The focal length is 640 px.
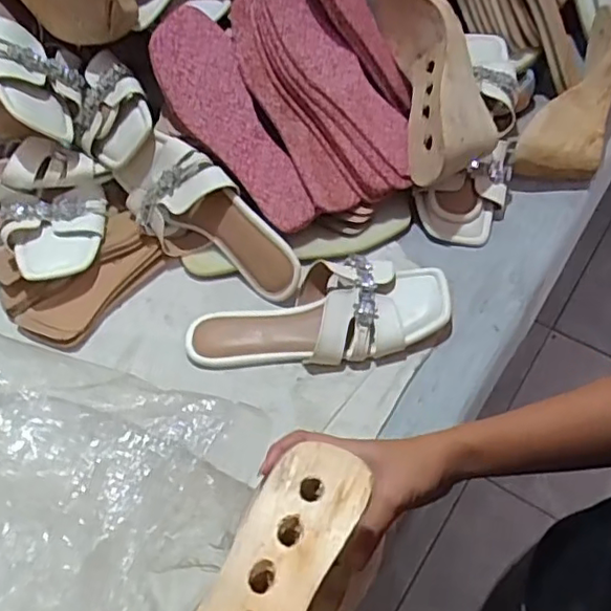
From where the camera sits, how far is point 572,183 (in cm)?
68.6

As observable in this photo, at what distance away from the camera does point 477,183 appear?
66.2cm

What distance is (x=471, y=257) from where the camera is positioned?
649 millimetres

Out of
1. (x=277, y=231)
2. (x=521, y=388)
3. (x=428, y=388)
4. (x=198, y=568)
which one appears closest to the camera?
(x=198, y=568)

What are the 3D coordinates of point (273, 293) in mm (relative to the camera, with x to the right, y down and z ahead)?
(-32, -11, 625)

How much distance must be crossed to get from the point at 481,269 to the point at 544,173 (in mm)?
136

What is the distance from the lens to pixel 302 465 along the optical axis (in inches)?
15.12

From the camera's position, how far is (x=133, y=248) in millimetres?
655

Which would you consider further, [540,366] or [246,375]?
[540,366]

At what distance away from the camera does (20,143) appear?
26.75 inches

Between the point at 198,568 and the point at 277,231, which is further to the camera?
the point at 277,231

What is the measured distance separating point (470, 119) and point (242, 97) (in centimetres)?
22.3

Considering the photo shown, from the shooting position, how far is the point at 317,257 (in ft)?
2.136

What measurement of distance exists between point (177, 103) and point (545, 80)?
1.416 feet

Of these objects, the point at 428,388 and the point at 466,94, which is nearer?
the point at 428,388

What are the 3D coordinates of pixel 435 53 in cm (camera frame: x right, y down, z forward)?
(12.9, -24.9, 64.5)

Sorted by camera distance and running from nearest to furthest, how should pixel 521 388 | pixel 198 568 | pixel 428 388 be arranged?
pixel 198 568 < pixel 428 388 < pixel 521 388

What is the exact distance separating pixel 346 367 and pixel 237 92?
0.290 m

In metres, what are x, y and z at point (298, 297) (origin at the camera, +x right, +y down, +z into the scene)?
(-0.007, -0.008, 0.622)

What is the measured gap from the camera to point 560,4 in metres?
0.790

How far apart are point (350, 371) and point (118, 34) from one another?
1.311 ft

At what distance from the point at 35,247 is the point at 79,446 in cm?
21.4

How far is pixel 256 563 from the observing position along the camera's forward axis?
354 millimetres
